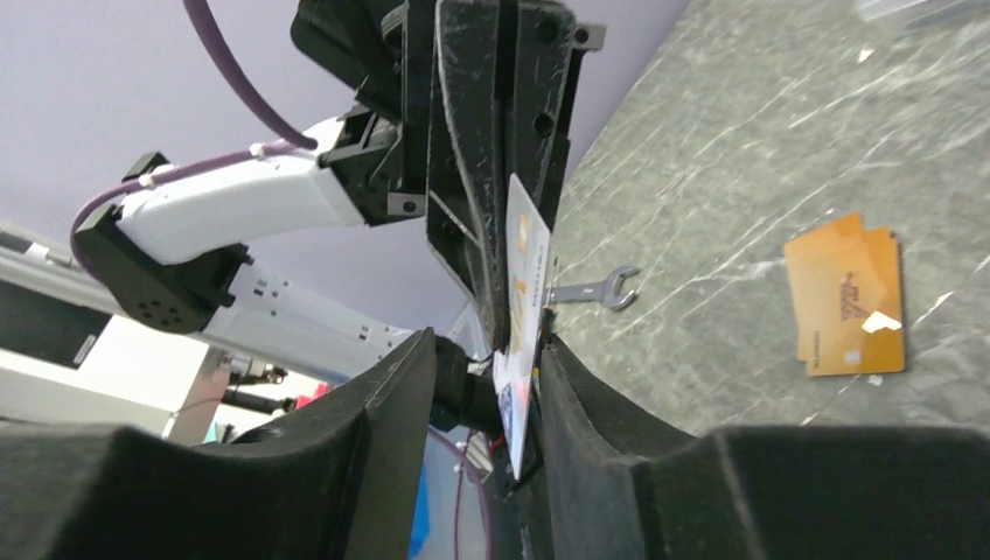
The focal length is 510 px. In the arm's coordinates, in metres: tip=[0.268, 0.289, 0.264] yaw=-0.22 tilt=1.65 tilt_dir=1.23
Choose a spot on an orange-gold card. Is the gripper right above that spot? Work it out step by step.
Orange-gold card: at (850, 279)
Spot straight below the gripper: (920, 536)
Offset right in the image ≈ 0.045 m (measured in the arm's xy plane; from this camera angle, the point appears left of the landing spot)
Offset up in the image ≈ 0.141 m
Image right, in the arm's axes = (cos(yaw), sin(yaw)) = (cos(-0.22), sin(-0.22)) = (0.976, -0.218)
Image up, in the arm's axes = (-sin(yaw), cos(yaw)) = (0.218, 0.976)
Move = offset right · image right + offset up · image up = 0.045 · (0.976, -0.218) + 0.141 · (0.218, 0.976) = (0.075, 0.128) m
Target = tip + move = (0.268, 0.289) + (0.075, 0.128) = (0.343, 0.417) m
Distance to move = √(0.075² + 0.128²) = 0.148 m
Lined up (within 0.02 m)? 0.148 ≥ 0.02, so no
